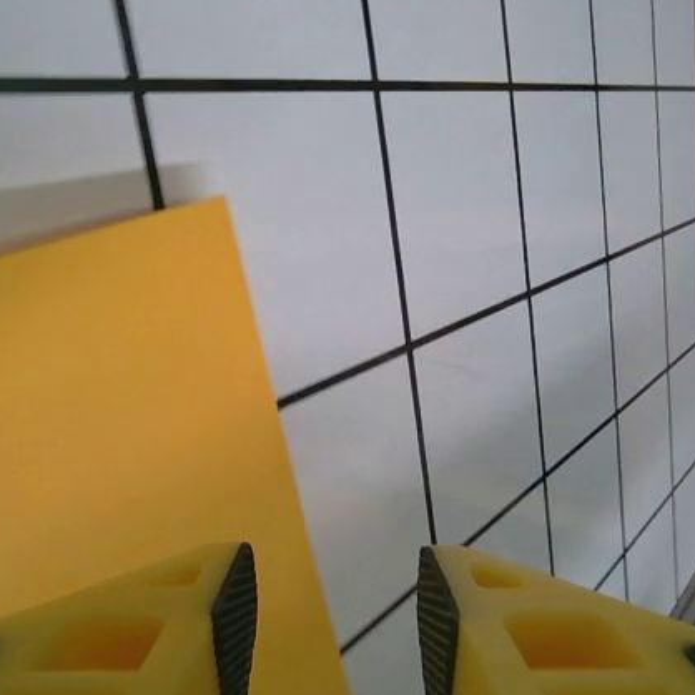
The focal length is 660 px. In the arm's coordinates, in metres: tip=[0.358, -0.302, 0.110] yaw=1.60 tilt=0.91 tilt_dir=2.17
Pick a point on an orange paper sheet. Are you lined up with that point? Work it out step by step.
Orange paper sheet: pixel (67, 393)
Spot straight below the gripper: (59, 473)
Offset right in the image ≈ 0.002 m
Offset up in the image ≈ 0.019 m
Image right, in the arm's axes = (cos(yaw), sin(yaw)) = (cos(1.60), sin(1.60)) = (-0.029, 1.000)
Image up, in the arm's axes = (-sin(yaw), cos(yaw)) = (-1.000, -0.029)
Move = offset right × image right + offset up × image up = 0.002 × (-0.029, 1.000) + 0.019 × (-1.000, -0.029) = (-0.019, 0.001) m
Target = tip + move = (0.358, -0.302) + (-0.019, 0.001) = (0.339, -0.301) m
Distance to move = √((-0.019)² + 0.001²) = 0.019 m
Lined up (within 0.02 m)? 0.019 < 0.02, so yes
